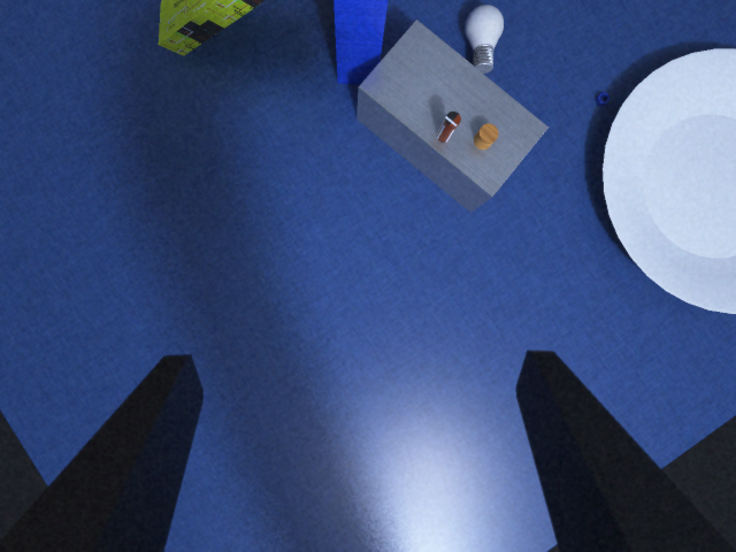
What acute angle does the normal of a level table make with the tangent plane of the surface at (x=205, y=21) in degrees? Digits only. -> 0
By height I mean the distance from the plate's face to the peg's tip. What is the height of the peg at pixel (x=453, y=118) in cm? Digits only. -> 3.1
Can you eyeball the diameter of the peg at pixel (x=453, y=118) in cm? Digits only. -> 1.0
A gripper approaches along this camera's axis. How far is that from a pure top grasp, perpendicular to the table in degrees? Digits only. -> 4
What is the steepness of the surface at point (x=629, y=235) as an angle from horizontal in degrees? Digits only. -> 28
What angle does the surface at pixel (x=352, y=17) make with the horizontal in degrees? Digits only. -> 90
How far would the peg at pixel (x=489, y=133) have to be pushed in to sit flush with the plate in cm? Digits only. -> 1.5
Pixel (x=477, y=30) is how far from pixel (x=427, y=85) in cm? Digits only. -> 8.6
